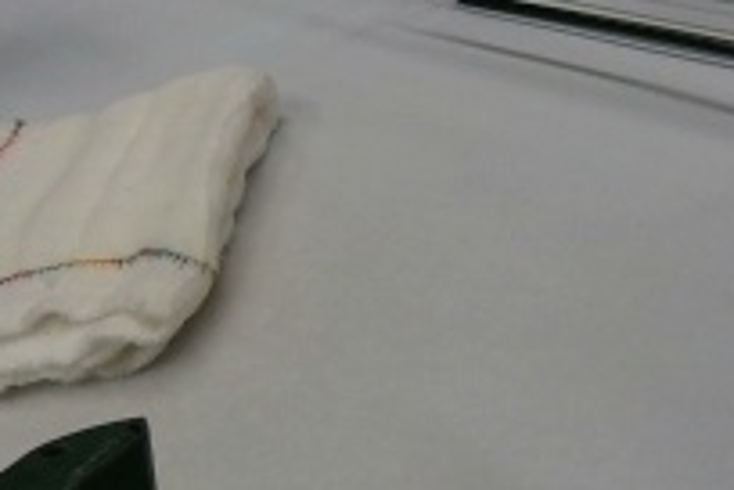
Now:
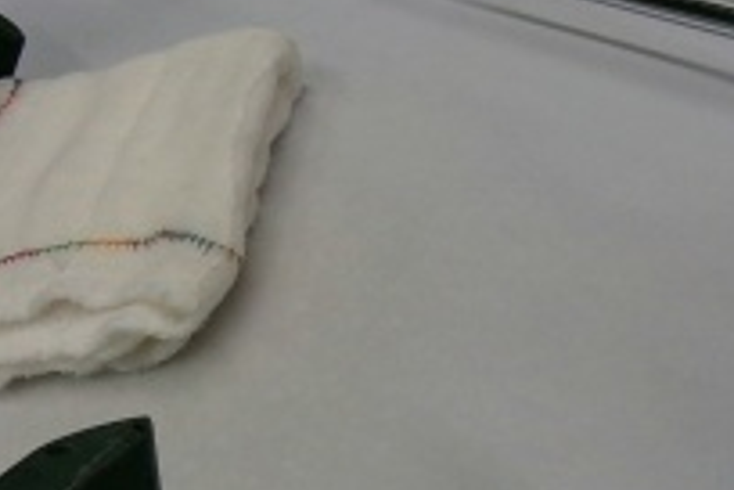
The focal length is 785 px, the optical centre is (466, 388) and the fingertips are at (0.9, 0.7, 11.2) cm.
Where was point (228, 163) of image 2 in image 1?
[204, 187]
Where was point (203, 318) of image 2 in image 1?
[178, 326]
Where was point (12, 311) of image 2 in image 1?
[7, 326]
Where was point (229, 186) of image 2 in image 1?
[205, 206]
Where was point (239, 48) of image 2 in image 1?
[219, 85]
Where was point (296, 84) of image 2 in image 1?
[273, 116]
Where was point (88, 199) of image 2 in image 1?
[78, 224]
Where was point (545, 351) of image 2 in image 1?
[495, 347]
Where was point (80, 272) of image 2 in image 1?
[69, 288]
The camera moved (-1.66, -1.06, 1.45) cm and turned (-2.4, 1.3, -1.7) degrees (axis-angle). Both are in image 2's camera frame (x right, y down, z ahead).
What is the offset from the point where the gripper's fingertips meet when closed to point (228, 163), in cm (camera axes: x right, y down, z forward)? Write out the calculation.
Match in image 1: (204, 187)
Lens distortion: small
With the camera's turn undone = (204, 187) rotated by (2.4, -1.3, 1.7) degrees = (187, 142)
Shift in x = 187 − 228 = -41 px
Pixels from centre = 187 − 466 = -279 px
Depth = (focal length × move right − pixels from centre × move ahead) / shift = (785 × (-1.66) − (-279) × 1.45) / (-41) = (-1303.1 − (-404.55)) / (-41) = -898.55 / (-41) = 21.9 cm
Right of the camera = (x − centre x) × depth / focal length = (228 − 466) × 21.9 / 785 = -6.6 cm
Down from the camera = (y − centre y) × depth / focal length = (163 − 388) × 21.9 / 785 = -6.3 cm
Offset = (right, down, depth) − fingertips = (-6.6, -6.3, 21.9) − (0.9, 0.7, 11.2) = (-7.5, -7.0, 10.7) cm
Would the fingertips close on that exact spot? no
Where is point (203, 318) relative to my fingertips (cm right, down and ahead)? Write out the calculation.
Match in image 1: (178, 326)
Lens distortion: small
With the camera's turn undone = (178, 326) rotated by (2.4, -1.3, 1.7) degrees = (159, 283)
Shift in x = 159 − 203 = -44 px
Pixels from centre = 159 − 466 = -307 px
Depth = (focal length × move right − pixels from centre × move ahead) / shift = (785 × (-1.66) − (-307) × 1.45) / (-44) = (-1303.1 − (-445.15)) / (-44) = -857.95 / (-44) = 19.5 cm
Right of the camera = (x − centre x) × depth / focal length = (203 − 466) × 19.5 / 785 = -6.5 cm
Down from the camera = (y − centre y) × depth / focal length = (318 − 388) × 19.5 / 785 = -1.7 cm
Offset = (right, down, depth) − fingertips = (-6.5, -1.7, 19.5) − (0.9, 0.7, 11.2) = (-7.4, -2.4, 8.3) cm
Would the fingertips close on that exact spot? no
